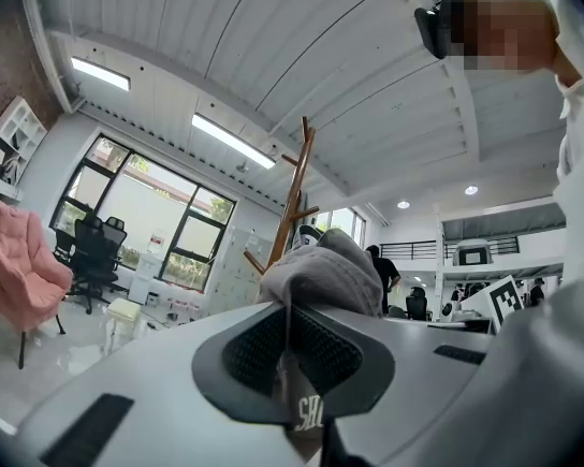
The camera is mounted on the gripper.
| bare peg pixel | (292, 160) |
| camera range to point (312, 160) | 2.19m |
